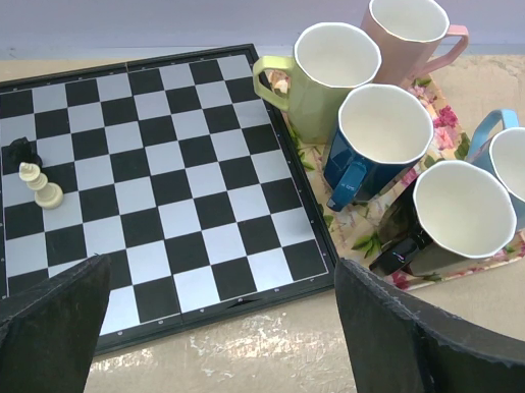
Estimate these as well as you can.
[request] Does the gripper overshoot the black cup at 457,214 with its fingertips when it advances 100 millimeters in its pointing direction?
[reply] Nope
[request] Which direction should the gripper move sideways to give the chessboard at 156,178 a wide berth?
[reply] right
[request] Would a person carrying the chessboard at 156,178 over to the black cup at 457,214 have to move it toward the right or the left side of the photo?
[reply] right
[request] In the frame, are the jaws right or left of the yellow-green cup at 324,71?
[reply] left
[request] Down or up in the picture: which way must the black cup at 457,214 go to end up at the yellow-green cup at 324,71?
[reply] up
